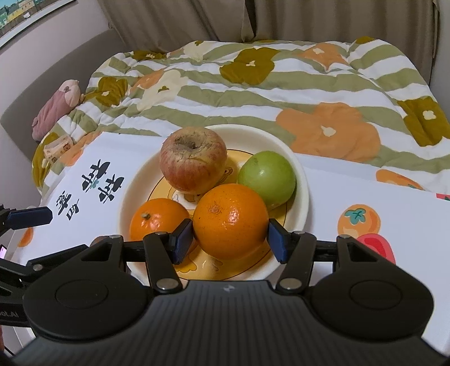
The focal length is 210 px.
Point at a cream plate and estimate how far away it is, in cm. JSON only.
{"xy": [244, 141], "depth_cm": 25.1}
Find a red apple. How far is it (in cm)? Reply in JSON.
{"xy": [193, 155], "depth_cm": 19.3}
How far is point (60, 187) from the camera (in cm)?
33.6
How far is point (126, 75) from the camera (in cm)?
105.4
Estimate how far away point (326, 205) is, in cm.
19.7
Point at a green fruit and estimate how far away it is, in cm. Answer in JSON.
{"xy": [267, 173], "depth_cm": 17.6}
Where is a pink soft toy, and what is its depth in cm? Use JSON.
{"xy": [67, 97], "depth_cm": 82.5}
